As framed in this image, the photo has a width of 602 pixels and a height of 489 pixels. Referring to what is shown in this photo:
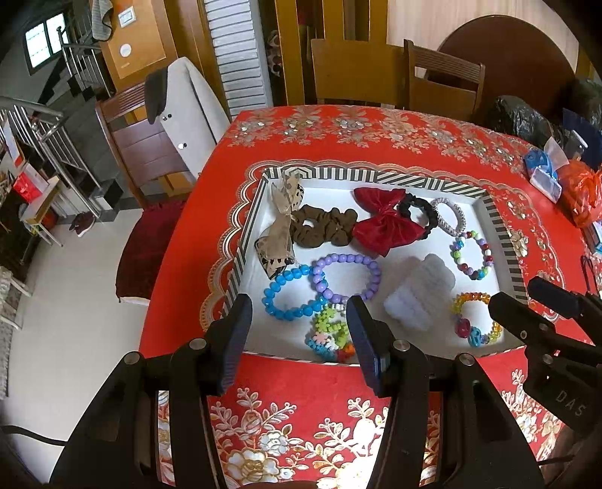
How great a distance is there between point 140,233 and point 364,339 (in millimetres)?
898

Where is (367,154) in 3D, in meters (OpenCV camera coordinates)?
(0.116, -0.155, 0.358)

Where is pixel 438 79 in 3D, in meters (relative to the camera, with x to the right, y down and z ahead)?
(0.626, -0.742, 0.690)

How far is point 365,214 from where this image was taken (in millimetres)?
281

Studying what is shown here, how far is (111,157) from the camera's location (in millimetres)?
1499

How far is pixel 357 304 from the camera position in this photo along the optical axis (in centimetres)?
10.6

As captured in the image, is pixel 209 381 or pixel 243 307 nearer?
pixel 209 381

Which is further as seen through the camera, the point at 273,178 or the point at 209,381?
the point at 273,178

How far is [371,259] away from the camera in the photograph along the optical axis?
0.811 ft

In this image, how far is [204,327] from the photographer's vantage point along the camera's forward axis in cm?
22.0

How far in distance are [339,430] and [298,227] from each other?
207 mm

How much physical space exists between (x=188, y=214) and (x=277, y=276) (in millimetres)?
175

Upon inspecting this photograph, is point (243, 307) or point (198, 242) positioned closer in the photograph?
point (243, 307)

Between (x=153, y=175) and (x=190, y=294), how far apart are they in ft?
2.41

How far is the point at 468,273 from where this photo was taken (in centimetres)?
22.1

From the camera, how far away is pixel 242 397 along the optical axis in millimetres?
179

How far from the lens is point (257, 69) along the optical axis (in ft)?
2.47

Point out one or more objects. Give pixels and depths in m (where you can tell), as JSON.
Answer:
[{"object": "striped-rim white tray", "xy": [376, 176], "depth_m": 0.278}, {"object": "red bow", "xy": [384, 225], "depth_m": 0.247}, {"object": "brown scrunchie", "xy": [323, 225], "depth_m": 0.257}, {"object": "white fluffy band", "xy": [417, 297]}, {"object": "orange bag", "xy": [579, 191]}, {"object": "white coat", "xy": [188, 113], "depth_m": 0.598}]
